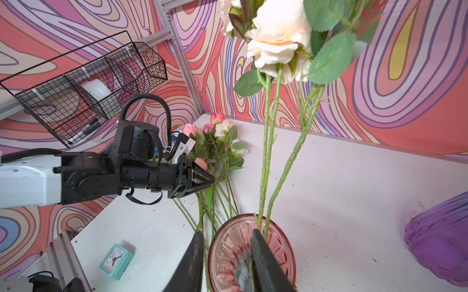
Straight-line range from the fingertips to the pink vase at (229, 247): 14.1 centimeters.
